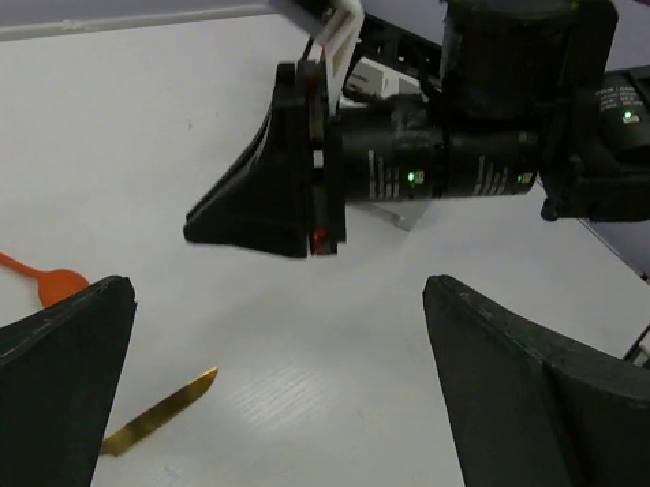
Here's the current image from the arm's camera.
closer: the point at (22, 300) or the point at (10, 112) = the point at (22, 300)
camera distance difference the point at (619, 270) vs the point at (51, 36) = 3.9 inches
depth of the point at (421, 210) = 24.3 inches
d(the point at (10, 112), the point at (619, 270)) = 30.9 inches
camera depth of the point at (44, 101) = 21.8 inches
